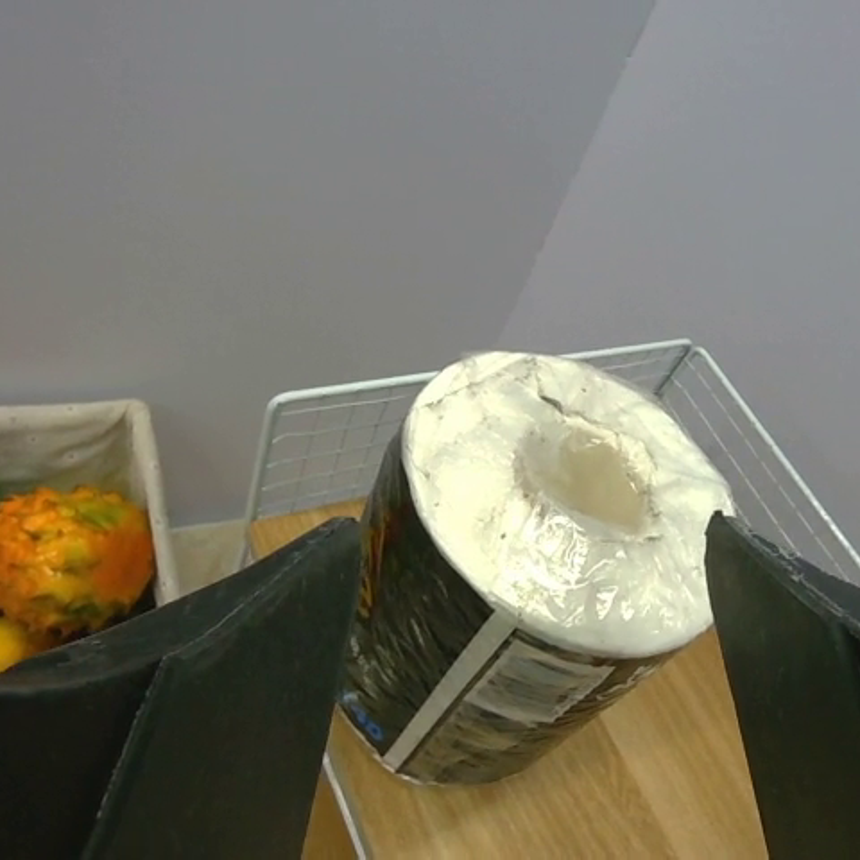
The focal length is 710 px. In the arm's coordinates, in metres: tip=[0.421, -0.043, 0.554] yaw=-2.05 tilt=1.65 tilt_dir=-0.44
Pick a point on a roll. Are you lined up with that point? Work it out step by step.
Roll: pixel (541, 506)
Going straight down, the gripper lands at: (503, 569)
Error right in the image ~ 0.008 m
Error up in the image ~ 0.020 m
Image right, in the arm's axes = (cos(yaw), sin(yaw)) = (cos(-2.05), sin(-2.05)) = (-0.461, -0.887)
Image up, in the arm's axes = (-sin(yaw), cos(yaw)) = (0.887, -0.461)
Move = error right * image right + error up * image up = 0.008 * (-0.461, -0.887) + 0.020 * (0.887, -0.461) = (0.014, -0.016) m
New position = tip + move = (0.421, -0.043) + (0.014, -0.016) = (0.435, -0.059) m
Length of the move = sqrt(0.014**2 + (-0.016)**2) = 0.021 m
Lined up (within 0.02 m)? 0.021 >= 0.02, so no
